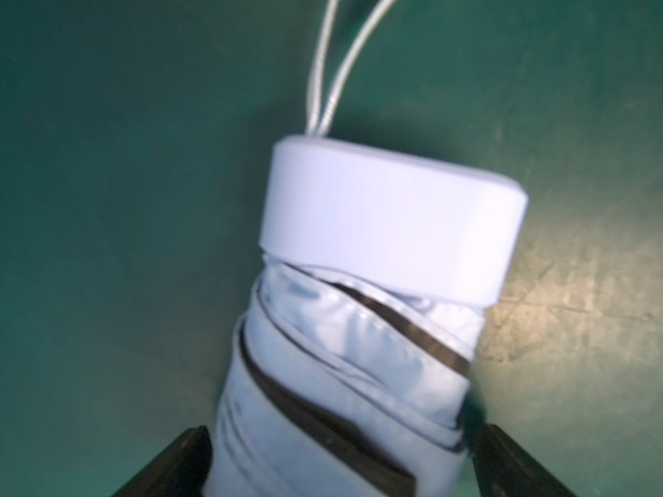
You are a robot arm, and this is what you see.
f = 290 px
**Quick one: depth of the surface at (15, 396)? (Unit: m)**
0.107 m

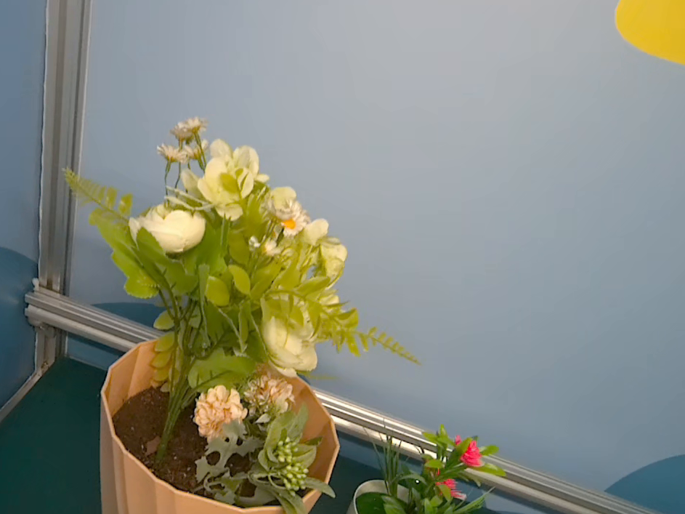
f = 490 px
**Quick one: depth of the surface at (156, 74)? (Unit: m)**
0.507 m

